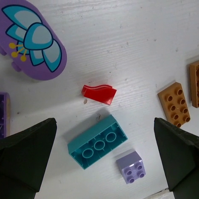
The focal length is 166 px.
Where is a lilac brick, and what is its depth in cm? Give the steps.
Location: (131, 167)
Endpoints: (125, 155), (137, 178)
Apparent size = sqrt((137 - 125)^2 + (178 - 155)^2) = 26 px
Actual size: about 3.7 cm
Depth = focal length * actual size / apparent size = 166 * 3.7 / 26 = 23.6 cm
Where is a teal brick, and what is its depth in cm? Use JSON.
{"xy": [97, 141], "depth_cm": 18.7}
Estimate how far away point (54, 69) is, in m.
0.137
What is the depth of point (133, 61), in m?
0.190
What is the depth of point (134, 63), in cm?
19.2
